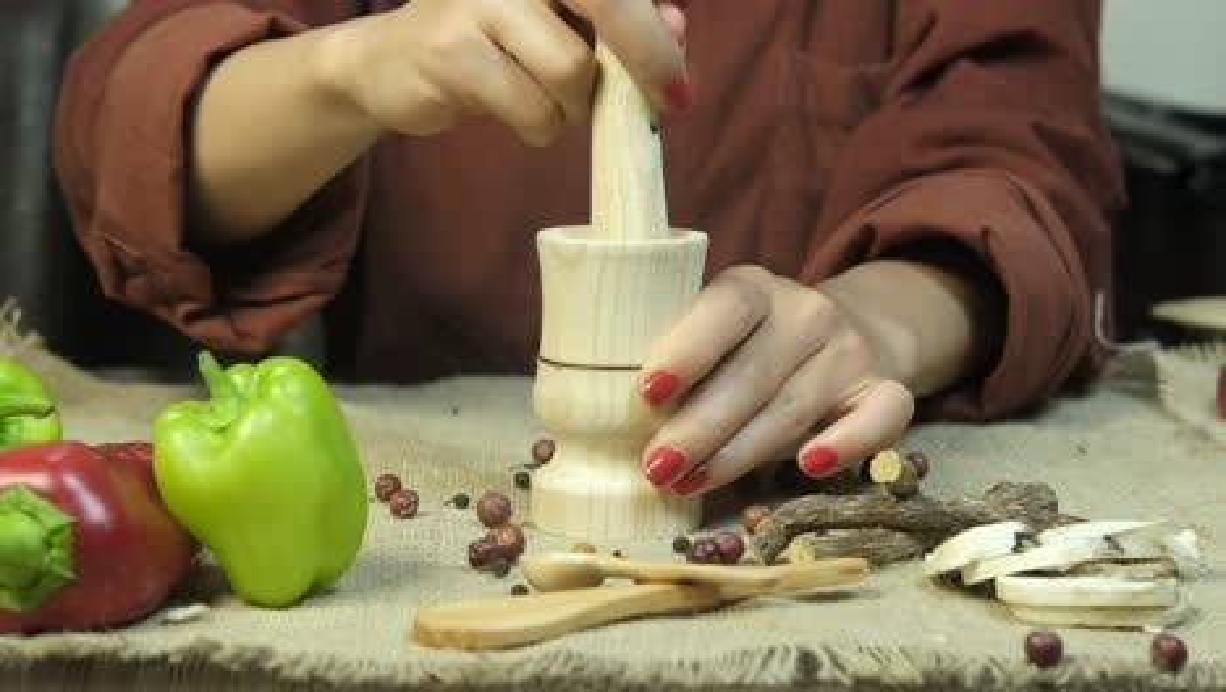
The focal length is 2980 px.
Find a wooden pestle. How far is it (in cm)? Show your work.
Location: (624, 158)
Endpoints: (601, 43), (635, 239)
Apparent span = √((635 − 601)² + (239 − 43)²) = 199 px
Actual span ≈ 8.3 cm
Distance = focal length × actual span / apparent span = 2980 × 8.3 / 199 = 124.3 cm
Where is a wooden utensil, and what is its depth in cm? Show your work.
Location: (601, 606)
Endpoints: (412, 633), (863, 570)
Apparent span = √((863 − 412)² + (633 − 570)²) = 455 px
Actual span ≈ 16.5 cm
Distance = focal length × actual span / apparent span = 2980 × 16.5 / 455 = 108.1 cm
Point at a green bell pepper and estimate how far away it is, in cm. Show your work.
Location: (265, 478)
Endpoints: (210, 355), (310, 591)
Apparent span = √((310 − 210)² + (591 − 355)²) = 256 px
Actual span ≈ 9.6 cm
Distance = focal length × actual span / apparent span = 2980 × 9.6 / 256 = 111.8 cm
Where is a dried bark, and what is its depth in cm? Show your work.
Location: (907, 515)
Endpoints: (758, 528), (1057, 501)
Apparent span = √((1057 − 758)² + (528 − 501)²) = 300 px
Actual span ≈ 12.2 cm
Distance = focal length × actual span / apparent span = 2980 × 12.2 / 300 = 121.2 cm
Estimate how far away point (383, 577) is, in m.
1.17
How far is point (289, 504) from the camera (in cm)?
112.6
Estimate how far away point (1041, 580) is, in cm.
112.1
